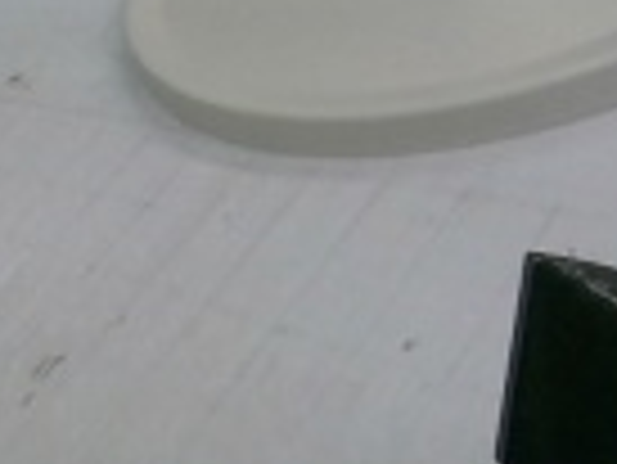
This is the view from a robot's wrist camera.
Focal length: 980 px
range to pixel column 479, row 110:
24 cm
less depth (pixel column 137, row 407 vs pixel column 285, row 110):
pixel column 137, row 407
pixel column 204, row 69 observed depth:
28 cm
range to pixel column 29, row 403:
22 cm
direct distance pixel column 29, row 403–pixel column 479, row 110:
12 cm
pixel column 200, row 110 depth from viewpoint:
27 cm
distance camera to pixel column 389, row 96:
25 cm
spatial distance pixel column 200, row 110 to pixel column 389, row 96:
5 cm
